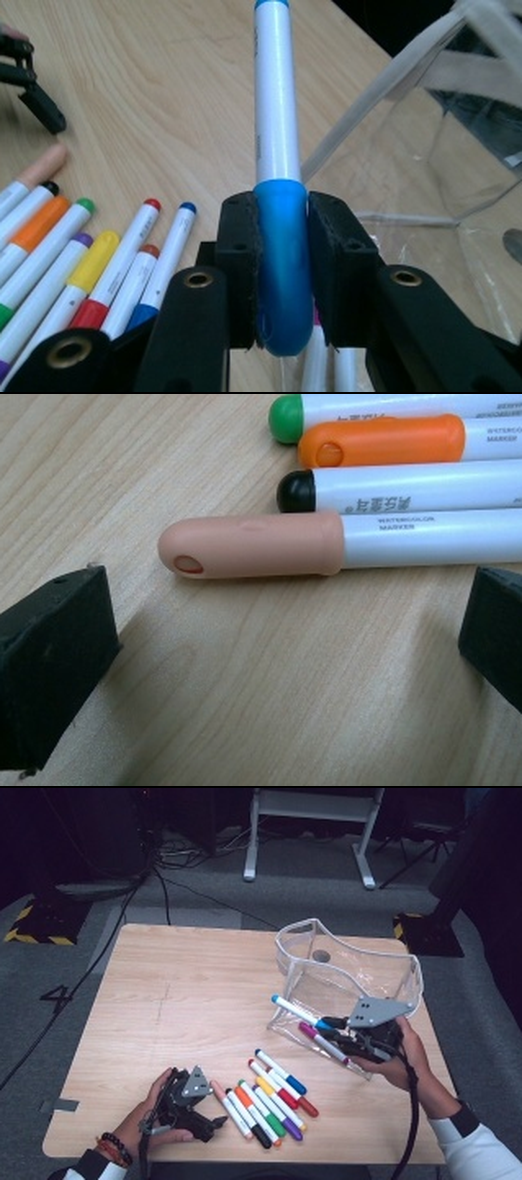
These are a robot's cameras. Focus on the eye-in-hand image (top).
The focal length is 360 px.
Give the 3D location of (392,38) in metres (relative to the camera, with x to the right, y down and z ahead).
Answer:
(0.569, -0.683, 1.547)

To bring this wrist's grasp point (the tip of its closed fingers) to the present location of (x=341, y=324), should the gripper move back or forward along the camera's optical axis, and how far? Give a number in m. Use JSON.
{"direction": "back", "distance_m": 0.037}

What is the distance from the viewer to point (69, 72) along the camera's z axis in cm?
34.8

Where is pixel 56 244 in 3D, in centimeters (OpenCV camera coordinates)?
(-14.1, 3.3, 23.9)

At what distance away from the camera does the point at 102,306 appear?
0.733ft

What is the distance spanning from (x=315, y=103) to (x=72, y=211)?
0.286 metres

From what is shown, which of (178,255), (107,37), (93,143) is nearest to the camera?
(178,255)

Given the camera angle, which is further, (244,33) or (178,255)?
(244,33)

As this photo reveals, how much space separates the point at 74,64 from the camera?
35.7 cm

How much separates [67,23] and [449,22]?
396mm

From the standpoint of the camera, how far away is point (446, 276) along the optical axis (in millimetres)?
322

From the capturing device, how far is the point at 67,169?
0.288 meters

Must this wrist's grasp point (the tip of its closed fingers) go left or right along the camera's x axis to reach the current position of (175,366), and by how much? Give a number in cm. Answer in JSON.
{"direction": "left", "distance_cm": 1.8}

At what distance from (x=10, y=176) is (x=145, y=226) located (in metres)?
0.118

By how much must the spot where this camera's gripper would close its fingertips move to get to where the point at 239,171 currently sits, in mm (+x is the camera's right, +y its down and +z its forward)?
(-27, -31, 219)

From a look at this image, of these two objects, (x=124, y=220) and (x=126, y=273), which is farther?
(x=124, y=220)

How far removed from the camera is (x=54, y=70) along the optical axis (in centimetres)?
34.5

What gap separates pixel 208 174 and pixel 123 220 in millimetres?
85

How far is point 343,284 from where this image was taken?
0.241ft

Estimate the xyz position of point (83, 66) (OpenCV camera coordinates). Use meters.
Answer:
(-0.183, -0.134, 0.359)

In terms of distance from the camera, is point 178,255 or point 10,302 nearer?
point 10,302

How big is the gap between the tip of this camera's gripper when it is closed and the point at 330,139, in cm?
11.4

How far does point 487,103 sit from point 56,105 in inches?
14.35

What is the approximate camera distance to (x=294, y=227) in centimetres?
9.6

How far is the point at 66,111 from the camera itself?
12.64 inches

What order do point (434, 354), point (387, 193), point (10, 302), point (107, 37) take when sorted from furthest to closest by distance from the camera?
1. point (107, 37)
2. point (387, 193)
3. point (10, 302)
4. point (434, 354)

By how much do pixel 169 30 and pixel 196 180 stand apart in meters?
0.226
